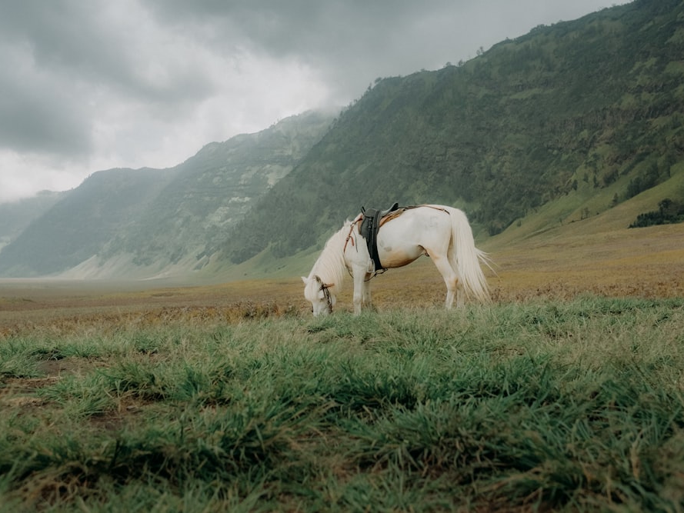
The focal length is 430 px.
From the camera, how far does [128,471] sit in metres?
2.28

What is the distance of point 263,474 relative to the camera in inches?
90.1

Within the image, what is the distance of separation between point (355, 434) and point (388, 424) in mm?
212

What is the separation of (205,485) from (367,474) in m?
0.84

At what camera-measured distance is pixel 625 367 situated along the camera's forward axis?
3.82 meters

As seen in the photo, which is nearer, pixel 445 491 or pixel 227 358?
pixel 445 491

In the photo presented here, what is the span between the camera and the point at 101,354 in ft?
17.7

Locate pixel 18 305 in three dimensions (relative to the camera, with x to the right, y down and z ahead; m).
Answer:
(-32.99, 5.06, 42.46)

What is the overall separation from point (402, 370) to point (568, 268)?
43150 mm

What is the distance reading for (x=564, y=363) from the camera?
3.84 m

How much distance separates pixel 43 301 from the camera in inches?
1961

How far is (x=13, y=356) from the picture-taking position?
4.95 metres

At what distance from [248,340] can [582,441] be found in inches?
151

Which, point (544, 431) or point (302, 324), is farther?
point (302, 324)

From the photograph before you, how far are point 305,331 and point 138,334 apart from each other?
259 cm

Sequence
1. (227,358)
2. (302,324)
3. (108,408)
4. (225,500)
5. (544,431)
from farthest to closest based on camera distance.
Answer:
(302,324)
(227,358)
(108,408)
(544,431)
(225,500)

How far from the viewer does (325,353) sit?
168 inches

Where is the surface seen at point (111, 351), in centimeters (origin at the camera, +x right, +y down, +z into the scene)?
(-298, 124, 542)

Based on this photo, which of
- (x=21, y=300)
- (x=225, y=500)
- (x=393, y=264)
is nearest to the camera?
(x=225, y=500)

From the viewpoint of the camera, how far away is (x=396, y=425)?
2601mm

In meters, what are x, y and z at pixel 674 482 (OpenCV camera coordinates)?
(1.38, 0.94, 1.82)

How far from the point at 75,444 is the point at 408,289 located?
25.6 metres

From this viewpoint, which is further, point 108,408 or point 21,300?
point 21,300
